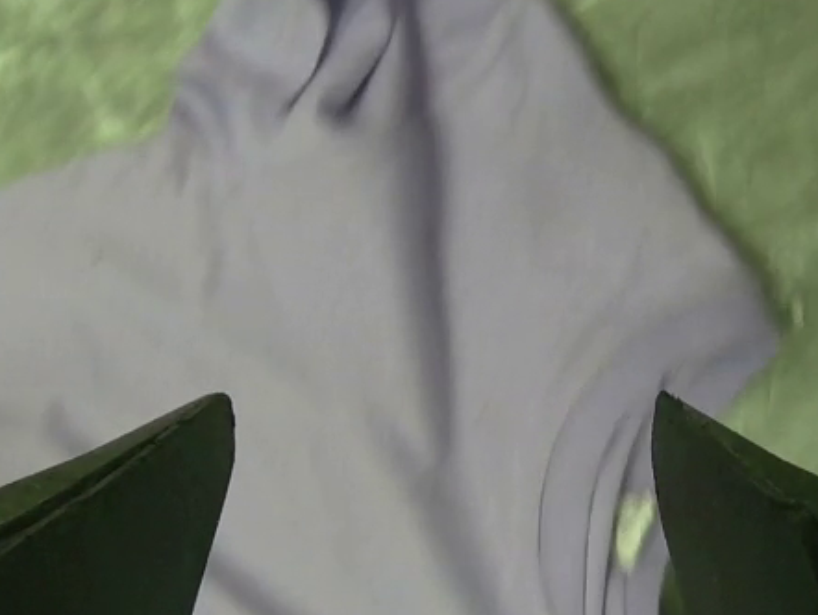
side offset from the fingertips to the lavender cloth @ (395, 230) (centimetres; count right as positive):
-2.5
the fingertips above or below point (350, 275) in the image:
below
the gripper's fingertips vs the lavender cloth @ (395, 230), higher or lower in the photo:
lower
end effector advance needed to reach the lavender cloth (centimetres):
14.3
